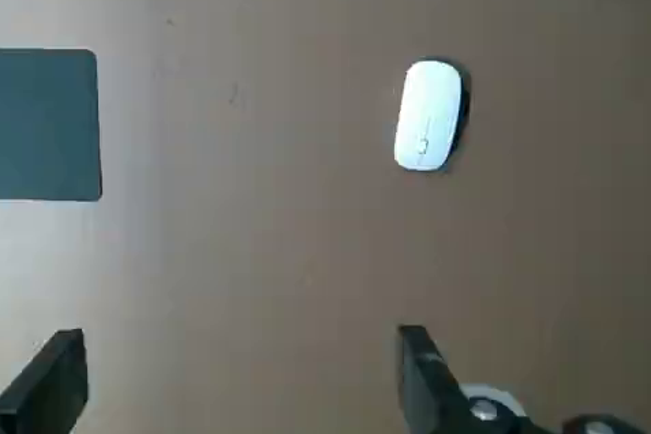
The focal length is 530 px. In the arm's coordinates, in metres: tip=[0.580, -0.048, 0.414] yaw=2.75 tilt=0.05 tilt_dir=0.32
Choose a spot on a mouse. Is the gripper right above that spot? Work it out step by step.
Mouse: pixel (429, 113)
Spot straight below the gripper: (282, 140)
Error right in the image ≈ 0.148 m
Error up in the image ≈ 0.030 m
Image right, in the arm's axes = (cos(yaw), sin(yaw)) = (cos(2.75), sin(2.75)) = (-0.924, 0.382)
Image up, in the arm's axes = (-sin(yaw), cos(yaw)) = (-0.382, -0.924)
Move = error right × image right + error up × image up = 0.148 × (-0.924, 0.382) + 0.030 × (-0.382, -0.924) = (-0.148, 0.029) m
Target = tip + move = (0.580, -0.048) + (-0.148, 0.029) = (0.432, -0.019) m
Length of the move = √((-0.148)² + 0.029²) = 0.151 m
Lined up (within 0.02 m)? 0.151 ≥ 0.02, so no
